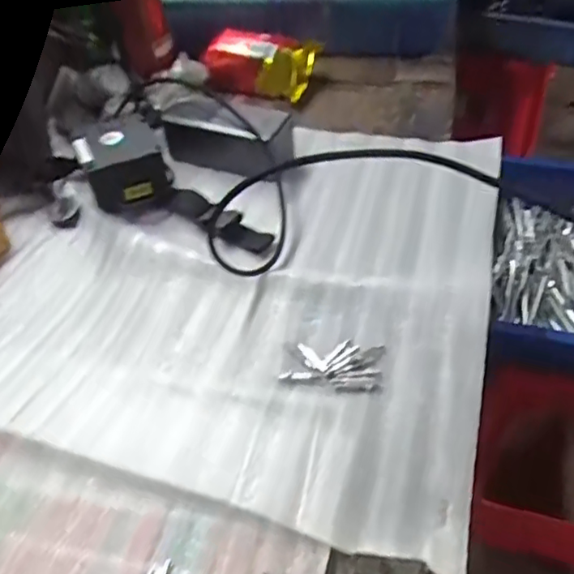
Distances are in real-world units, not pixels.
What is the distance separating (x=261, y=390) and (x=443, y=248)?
22.6cm

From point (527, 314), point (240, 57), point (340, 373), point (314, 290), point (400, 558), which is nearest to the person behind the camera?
point (400, 558)

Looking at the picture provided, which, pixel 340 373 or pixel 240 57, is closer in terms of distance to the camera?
pixel 340 373

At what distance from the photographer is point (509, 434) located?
91.1 centimetres

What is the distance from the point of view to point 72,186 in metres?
0.572

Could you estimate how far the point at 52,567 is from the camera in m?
0.341

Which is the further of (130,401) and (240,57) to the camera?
(240,57)

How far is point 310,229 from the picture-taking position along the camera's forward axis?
0.599m

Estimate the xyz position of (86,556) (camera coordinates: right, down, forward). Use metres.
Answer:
(-0.119, 0.160, 0.345)

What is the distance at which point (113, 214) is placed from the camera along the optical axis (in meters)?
0.547

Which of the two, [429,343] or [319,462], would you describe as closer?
[319,462]

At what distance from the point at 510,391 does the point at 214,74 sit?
49.7 cm

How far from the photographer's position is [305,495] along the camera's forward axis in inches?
14.29

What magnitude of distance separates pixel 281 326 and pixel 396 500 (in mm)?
156

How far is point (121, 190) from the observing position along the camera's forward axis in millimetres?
538

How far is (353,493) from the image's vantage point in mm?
365

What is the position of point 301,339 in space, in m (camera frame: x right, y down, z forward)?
(0.011, 0.040, 0.448)

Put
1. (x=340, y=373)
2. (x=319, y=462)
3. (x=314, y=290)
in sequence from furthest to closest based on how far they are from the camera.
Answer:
(x=314, y=290)
(x=340, y=373)
(x=319, y=462)

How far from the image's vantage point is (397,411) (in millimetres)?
405

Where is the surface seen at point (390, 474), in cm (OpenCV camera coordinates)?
(6.7, 12.1, 37.5)

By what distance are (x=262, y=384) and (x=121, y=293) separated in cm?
14.8

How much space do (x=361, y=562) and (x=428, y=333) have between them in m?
0.172

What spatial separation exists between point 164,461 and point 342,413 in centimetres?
12.3
